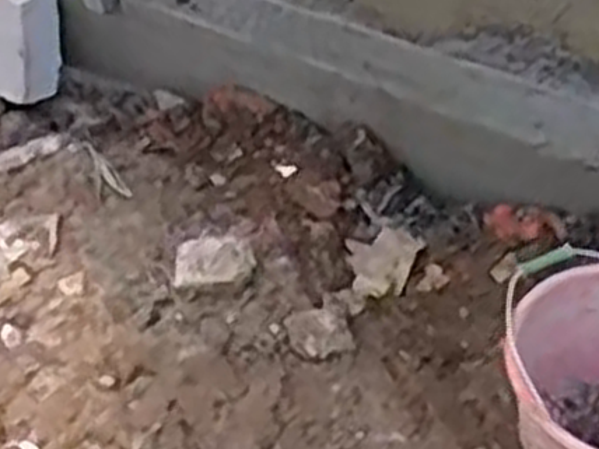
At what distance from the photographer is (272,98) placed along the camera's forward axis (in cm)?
192.0

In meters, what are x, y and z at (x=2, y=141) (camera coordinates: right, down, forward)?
(-0.530, -0.147, 1.999)

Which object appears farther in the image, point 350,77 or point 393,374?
point 350,77

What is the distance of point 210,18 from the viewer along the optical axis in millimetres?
1862

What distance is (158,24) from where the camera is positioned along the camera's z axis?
6.298 feet

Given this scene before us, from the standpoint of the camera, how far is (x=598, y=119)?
1610 millimetres

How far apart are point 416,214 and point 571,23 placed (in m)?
0.39

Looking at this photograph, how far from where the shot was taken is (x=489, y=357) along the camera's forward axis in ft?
5.05

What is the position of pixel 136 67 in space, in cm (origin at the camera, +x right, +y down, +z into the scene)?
(-29.9, -28.8, 205.1)

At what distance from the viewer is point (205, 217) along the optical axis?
68.84 inches

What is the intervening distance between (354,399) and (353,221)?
14.23 inches

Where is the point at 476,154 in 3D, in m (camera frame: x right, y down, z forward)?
(0.284, -0.112, 1.758)

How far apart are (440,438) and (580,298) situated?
0.866 ft

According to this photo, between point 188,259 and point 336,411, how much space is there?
359mm

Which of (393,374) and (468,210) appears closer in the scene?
(393,374)

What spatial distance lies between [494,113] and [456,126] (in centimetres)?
6.8

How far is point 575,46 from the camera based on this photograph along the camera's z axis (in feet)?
5.45

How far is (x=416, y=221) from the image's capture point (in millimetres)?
1775

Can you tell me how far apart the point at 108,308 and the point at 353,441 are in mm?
436

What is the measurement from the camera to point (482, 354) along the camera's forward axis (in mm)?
1548
